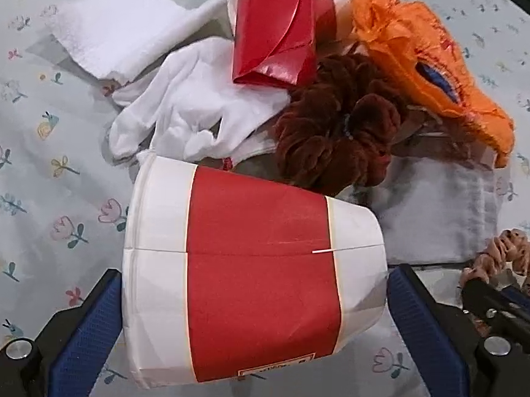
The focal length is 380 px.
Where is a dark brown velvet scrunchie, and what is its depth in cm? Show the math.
Position in the image: (337, 129)
Opposite edges: (288, 106), (391, 141)
Size in pixels = sqrt((391 - 288)**2 + (141 - 106)**2) = 109 px
Actual size ~ 5.8 cm
Depth = focal length * actual size / size in pixels = 380 * 5.8 / 109 = 20.2 cm
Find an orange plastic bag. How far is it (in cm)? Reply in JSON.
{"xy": [405, 38], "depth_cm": 19.2}
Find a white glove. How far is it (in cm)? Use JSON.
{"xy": [190, 95], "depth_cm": 20.7}
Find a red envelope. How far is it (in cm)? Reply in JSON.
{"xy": [275, 15], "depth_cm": 19.5}
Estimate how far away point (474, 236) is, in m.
0.210
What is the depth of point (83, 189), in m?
0.204
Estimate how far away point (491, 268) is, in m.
0.185
